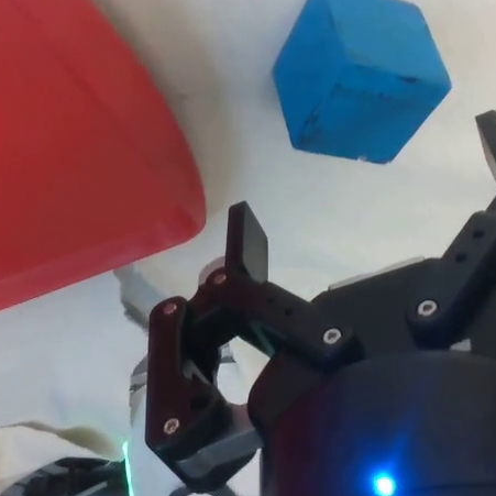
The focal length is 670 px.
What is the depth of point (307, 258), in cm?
45.0
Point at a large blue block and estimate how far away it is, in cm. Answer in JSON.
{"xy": [360, 74], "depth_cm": 25.2}
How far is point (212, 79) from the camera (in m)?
0.307
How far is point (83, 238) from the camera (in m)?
0.383
